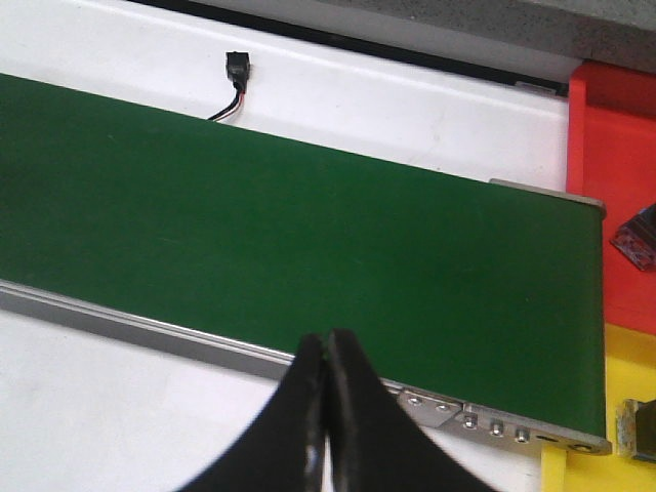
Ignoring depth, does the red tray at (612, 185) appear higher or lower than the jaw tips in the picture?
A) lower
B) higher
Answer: B
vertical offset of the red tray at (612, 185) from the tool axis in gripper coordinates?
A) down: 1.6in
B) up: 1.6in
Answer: A
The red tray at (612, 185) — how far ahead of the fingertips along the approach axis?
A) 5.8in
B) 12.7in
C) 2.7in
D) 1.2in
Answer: B
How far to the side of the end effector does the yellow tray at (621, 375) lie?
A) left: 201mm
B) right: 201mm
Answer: B
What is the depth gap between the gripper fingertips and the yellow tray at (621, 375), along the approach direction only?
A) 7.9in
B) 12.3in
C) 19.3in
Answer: A
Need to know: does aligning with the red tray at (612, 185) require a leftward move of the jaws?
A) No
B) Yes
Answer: A
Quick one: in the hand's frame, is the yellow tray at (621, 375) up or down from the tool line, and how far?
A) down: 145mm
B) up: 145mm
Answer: A
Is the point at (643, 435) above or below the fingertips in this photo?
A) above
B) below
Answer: B
